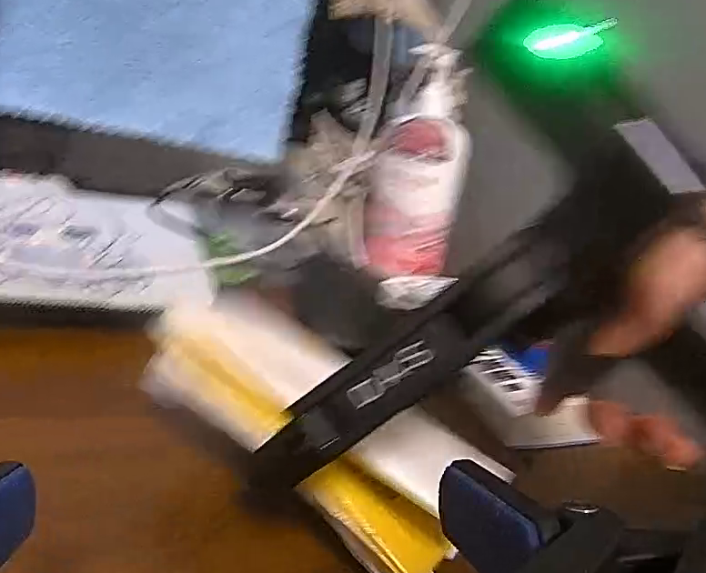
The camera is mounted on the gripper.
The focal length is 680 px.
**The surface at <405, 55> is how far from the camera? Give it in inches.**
The surface at <405, 55> sits about 23.8 inches away.

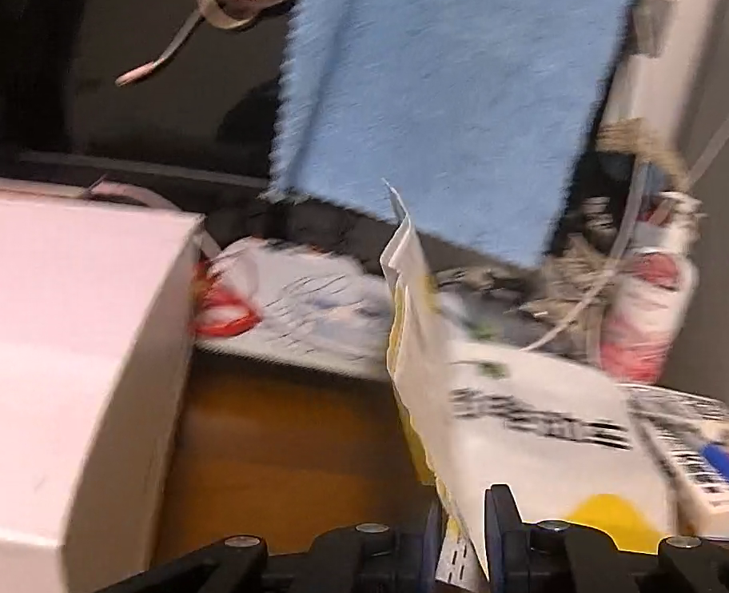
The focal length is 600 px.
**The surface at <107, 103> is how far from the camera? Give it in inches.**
The surface at <107, 103> sits about 20.1 inches away.

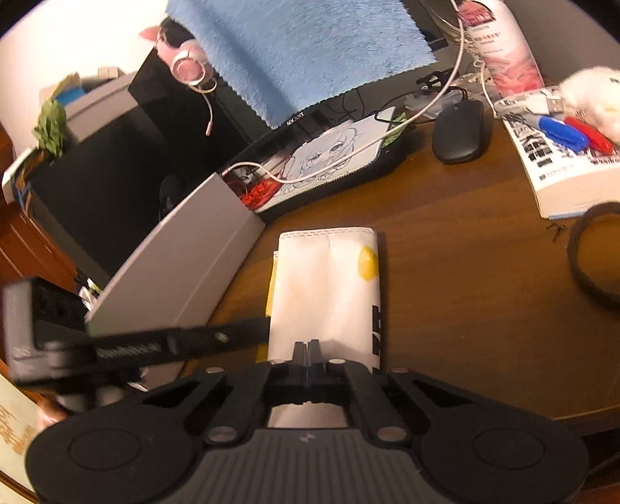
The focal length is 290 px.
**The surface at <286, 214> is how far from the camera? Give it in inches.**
The surface at <286, 214> sits about 16.3 inches away.

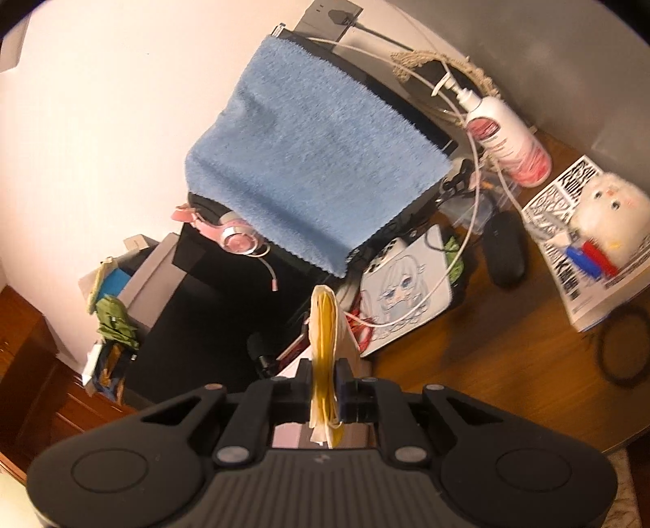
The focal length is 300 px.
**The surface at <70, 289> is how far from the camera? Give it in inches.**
The surface at <70, 289> sits about 45.2 inches away.

